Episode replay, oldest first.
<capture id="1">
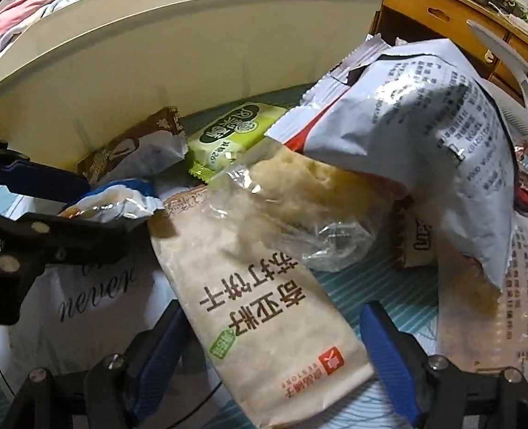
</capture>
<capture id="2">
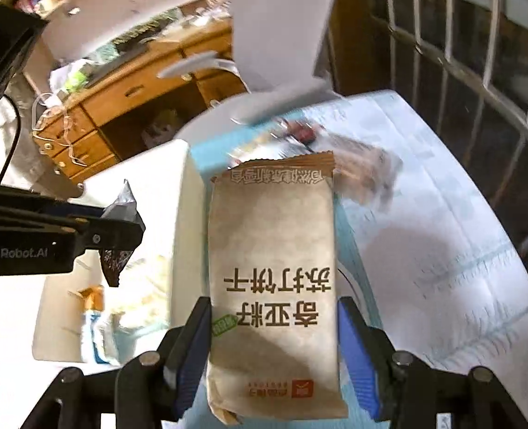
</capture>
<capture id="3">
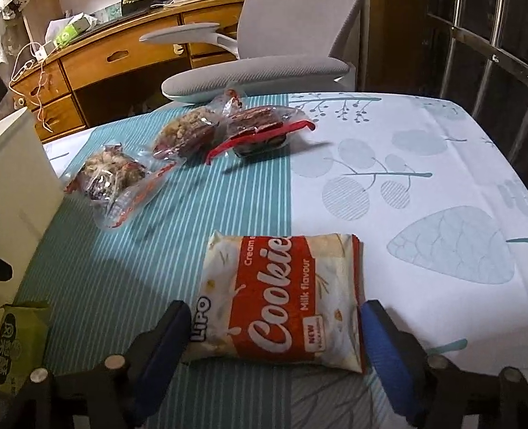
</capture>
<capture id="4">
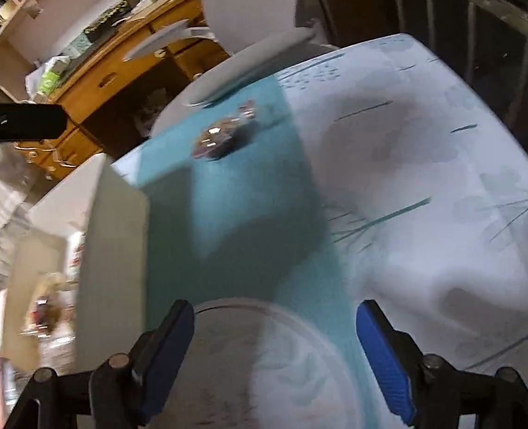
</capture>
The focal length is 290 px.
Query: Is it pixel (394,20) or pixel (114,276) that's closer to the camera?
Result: Pixel (114,276)
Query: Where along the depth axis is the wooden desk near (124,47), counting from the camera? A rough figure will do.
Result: Approx. 765 mm
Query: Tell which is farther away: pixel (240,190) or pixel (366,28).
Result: Pixel (366,28)
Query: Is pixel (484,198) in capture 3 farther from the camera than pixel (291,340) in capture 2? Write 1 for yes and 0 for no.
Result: 1
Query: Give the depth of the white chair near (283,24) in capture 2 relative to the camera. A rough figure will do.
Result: Approx. 647 mm
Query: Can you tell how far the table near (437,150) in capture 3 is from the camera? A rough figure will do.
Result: Approx. 196 mm
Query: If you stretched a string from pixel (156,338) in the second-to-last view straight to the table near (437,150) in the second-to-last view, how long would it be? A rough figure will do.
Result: Approx. 229 mm
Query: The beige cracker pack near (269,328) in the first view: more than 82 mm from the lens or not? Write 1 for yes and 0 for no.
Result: 1
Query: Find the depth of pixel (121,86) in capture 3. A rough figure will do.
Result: Approx. 1168 mm
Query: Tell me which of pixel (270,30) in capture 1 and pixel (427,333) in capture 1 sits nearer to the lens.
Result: Pixel (427,333) in capture 1
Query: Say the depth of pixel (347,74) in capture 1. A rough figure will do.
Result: Approx. 106 mm
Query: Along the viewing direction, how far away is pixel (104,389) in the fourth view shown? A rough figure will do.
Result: Approx. 60 mm
